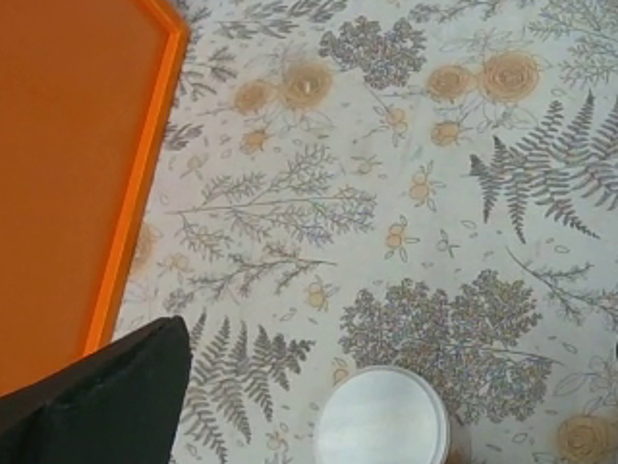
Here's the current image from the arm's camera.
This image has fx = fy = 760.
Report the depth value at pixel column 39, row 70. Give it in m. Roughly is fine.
0.48m
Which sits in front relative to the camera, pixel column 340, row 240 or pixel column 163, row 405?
pixel column 163, row 405
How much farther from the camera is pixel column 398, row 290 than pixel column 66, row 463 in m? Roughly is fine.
0.36m
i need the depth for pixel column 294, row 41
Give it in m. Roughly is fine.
0.57m
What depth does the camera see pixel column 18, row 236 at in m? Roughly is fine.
0.47m
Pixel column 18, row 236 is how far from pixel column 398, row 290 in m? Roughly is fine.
0.23m
